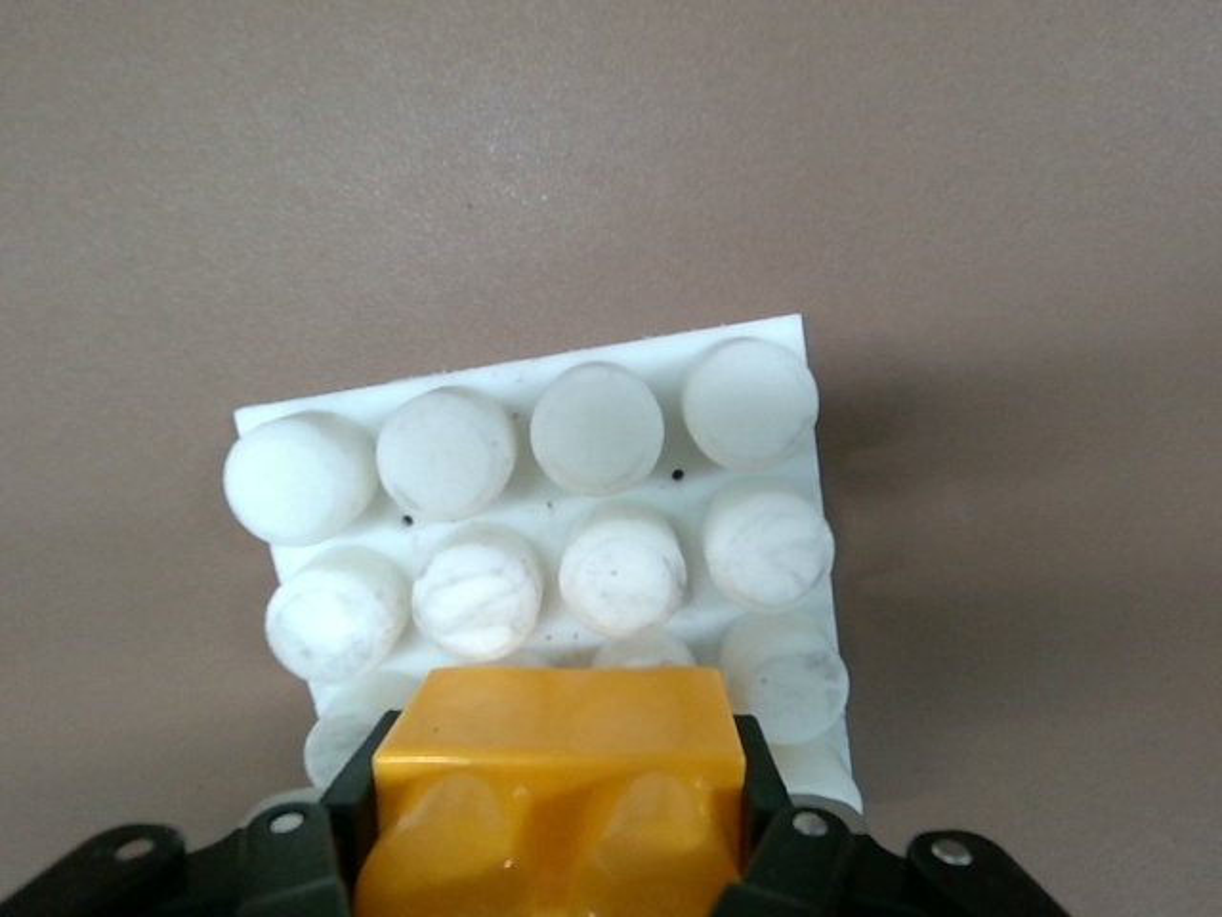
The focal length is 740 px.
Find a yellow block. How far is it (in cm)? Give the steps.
Pixel: (545, 791)
Opposite edges: (377, 791), (739, 791)
Span in pixels = 739 - 377 = 362 px
Real span: about 5.8 cm
Depth = focal length * real span / span in pixels = 740 * 5.8 / 362 = 11.9 cm
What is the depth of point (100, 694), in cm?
18.0
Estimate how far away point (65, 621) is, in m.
0.18
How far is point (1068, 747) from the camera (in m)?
0.19
